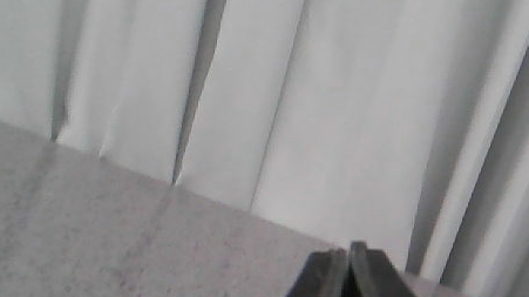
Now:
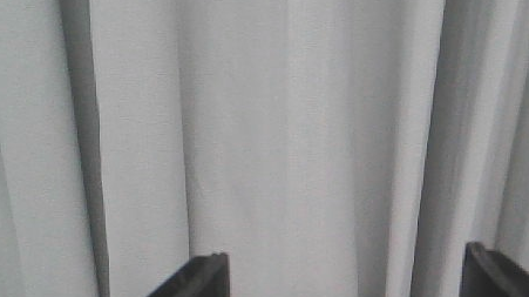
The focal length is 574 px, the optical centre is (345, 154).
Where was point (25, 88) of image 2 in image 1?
out of view
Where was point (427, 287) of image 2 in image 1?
[491, 187]
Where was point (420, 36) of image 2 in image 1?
out of view
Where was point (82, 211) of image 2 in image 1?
[203, 7]
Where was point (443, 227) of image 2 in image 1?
[523, 126]
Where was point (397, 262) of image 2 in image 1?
[474, 141]
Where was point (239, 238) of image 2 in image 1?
[332, 81]
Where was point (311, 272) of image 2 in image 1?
[392, 127]
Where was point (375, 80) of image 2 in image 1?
out of view
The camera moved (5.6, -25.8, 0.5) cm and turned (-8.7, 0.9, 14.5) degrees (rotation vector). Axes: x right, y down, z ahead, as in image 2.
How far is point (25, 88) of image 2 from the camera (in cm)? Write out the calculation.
In image 1: out of view, so can't triangulate
Depth by eye: about 52.4 cm
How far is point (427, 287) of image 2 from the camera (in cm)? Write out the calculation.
In image 1: (491, 187)
Lens distortion: small
Without the rotation = (491, 187) rotated by (8.7, -0.9, -14.5) degrees = (475, 64)
Disparity in y = 64 - 287 = -223 px
Pixels from centre = 64 - 154 = -90 px
Depth = (focal length * move down - pixels from centre * move ahead) / disparity = (574 * (-25.8) - (-90) * 0.5) / (-223) = (-14809.2 - (-45)) / (-223) = -14764.2 / (-223) = 66.2 cm
